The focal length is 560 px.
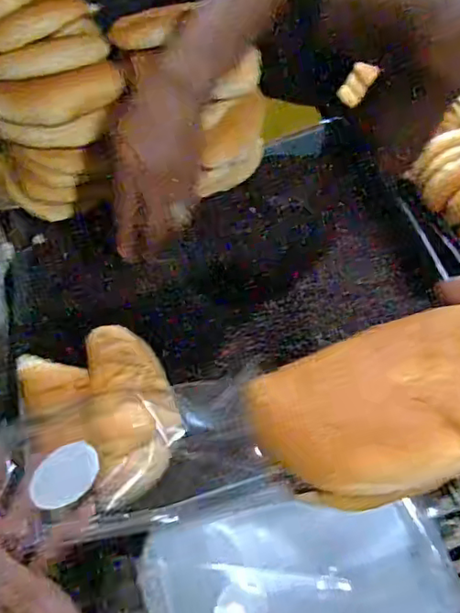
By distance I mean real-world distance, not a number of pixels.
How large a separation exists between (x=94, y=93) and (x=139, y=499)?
41.2 cm

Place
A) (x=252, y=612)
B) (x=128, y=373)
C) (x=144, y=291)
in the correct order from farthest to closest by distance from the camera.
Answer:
(x=144, y=291) → (x=128, y=373) → (x=252, y=612)

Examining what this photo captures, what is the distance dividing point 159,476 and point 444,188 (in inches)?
21.81

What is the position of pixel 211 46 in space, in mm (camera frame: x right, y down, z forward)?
(-19, -280, 595)

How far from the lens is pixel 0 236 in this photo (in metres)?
0.631

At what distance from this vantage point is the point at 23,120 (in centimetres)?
59.4

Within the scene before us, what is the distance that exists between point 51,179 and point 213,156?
17.8cm

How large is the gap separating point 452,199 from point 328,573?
53.9 centimetres

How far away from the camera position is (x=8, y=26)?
0.565 metres

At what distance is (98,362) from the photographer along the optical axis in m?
0.528

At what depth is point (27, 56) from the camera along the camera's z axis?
578 mm

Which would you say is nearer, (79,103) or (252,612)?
(252,612)

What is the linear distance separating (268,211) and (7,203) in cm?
30.6

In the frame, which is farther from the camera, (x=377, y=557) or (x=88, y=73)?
(x=88, y=73)

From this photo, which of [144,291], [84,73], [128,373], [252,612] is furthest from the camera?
[144,291]

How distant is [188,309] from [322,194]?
0.228 m

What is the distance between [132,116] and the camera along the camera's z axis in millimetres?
624

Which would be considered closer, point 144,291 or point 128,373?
point 128,373

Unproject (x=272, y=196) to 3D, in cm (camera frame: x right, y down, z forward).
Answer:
(5.5, -14.0, 70.4)

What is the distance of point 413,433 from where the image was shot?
0.246 meters

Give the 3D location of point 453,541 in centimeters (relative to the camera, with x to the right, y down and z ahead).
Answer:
(21.0, 22.0, 52.0)

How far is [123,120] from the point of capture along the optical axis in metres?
0.623

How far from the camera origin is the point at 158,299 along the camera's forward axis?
2.177ft
